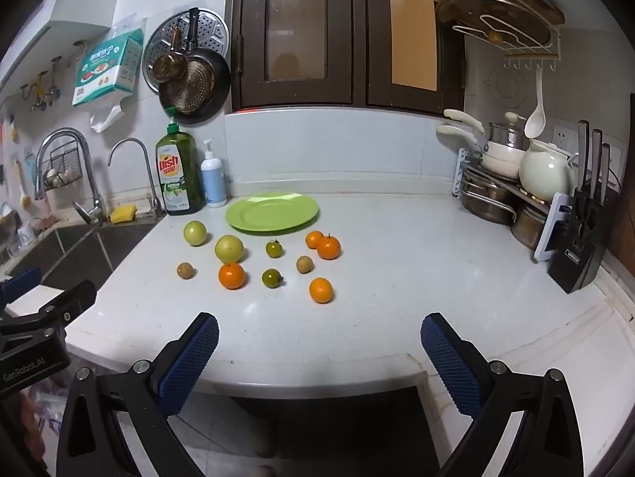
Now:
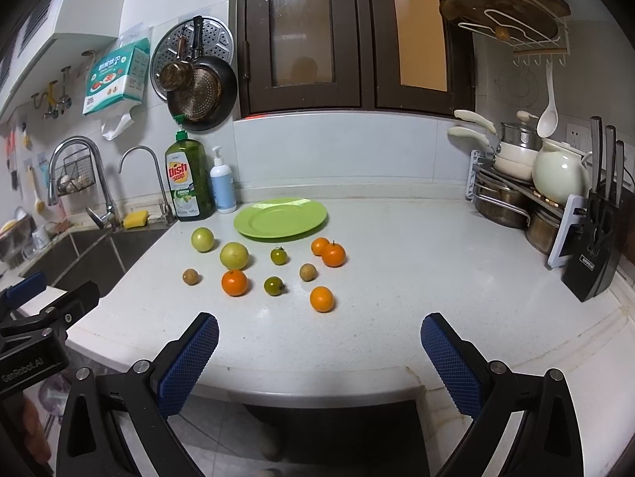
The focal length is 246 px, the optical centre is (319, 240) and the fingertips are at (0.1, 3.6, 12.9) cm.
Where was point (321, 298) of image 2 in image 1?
[321, 289]
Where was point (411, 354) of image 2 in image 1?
[411, 341]
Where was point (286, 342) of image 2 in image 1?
[286, 334]
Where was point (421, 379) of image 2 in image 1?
[423, 365]
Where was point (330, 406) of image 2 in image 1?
[332, 396]
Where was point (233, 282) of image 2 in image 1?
[231, 275]
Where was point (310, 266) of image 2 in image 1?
[306, 258]
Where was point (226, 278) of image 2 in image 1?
[223, 271]
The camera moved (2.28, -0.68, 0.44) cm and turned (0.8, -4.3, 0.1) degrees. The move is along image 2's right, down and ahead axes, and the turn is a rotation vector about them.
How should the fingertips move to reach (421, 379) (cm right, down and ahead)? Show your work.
Match in image 1: (423, 365)
Lens distortion: too large to triangulate
Depth by eye ≈ 22.3 cm
Right of the camera ≈ 11.2 cm
Down from the camera ≈ 15.3 cm
Offset = (right, down, depth) − fingertips = (11.2, 15.3, 22.3) − (0.1, 3.6, 12.9) = (11.1, 11.7, 9.4) cm
Is that point where the fingertips would close? no
